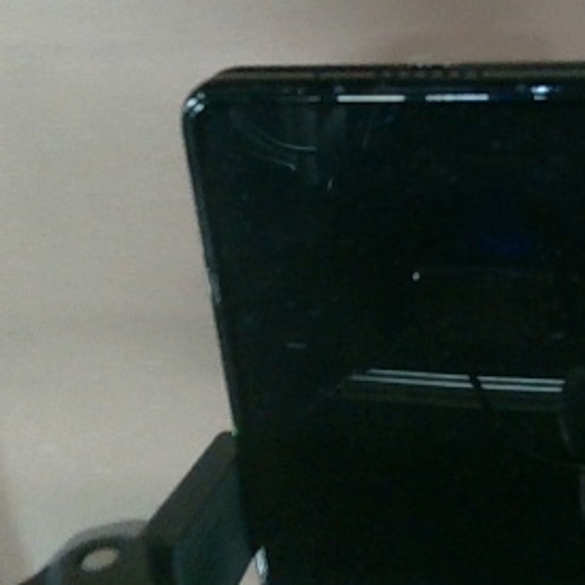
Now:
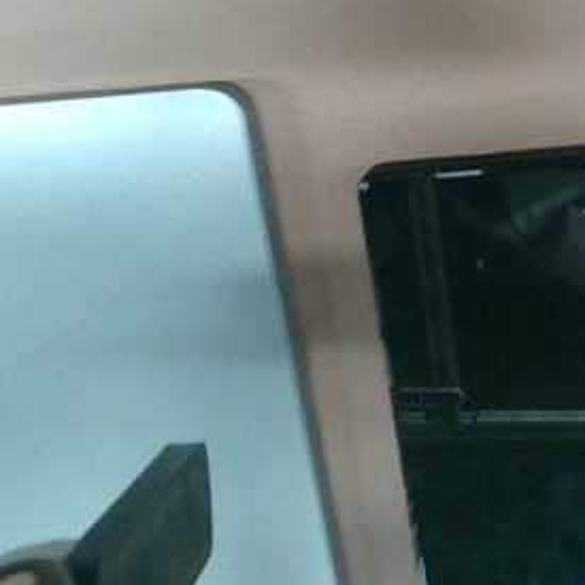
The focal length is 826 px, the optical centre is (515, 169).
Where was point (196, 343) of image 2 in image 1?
out of view
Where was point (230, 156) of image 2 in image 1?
out of view
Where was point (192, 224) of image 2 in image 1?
out of view
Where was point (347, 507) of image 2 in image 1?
out of view
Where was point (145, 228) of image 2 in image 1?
out of view
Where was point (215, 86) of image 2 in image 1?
out of view
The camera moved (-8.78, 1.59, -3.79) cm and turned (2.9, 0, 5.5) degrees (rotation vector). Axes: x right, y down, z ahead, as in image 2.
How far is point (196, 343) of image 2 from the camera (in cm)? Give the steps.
Match in image 1: out of view, so can't triangulate
Depth by eye ≈ 23.9 cm
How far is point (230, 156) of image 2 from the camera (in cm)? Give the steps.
Match in image 1: out of view, so can't triangulate
Depth by eye ≈ 22.2 cm
